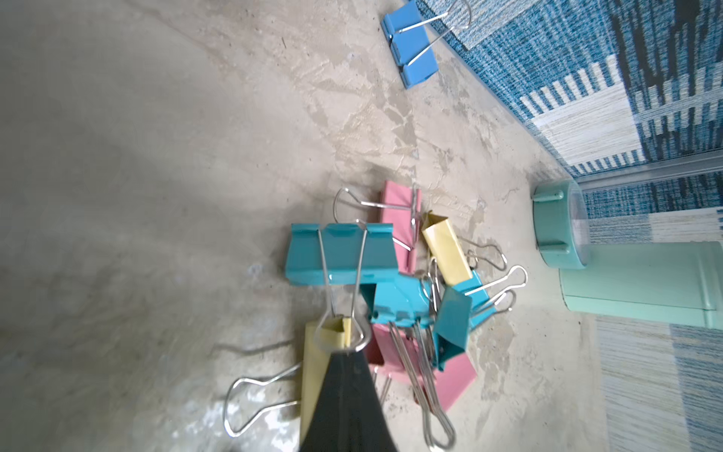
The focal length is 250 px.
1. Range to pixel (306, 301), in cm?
12.9 centimetres
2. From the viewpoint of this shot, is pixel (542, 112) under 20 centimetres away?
nope
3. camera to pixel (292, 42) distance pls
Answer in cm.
14.1 centimetres
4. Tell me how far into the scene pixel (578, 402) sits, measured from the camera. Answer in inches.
15.9 inches
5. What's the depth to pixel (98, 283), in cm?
8.4 centimetres
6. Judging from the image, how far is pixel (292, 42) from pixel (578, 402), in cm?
60.3 centimetres
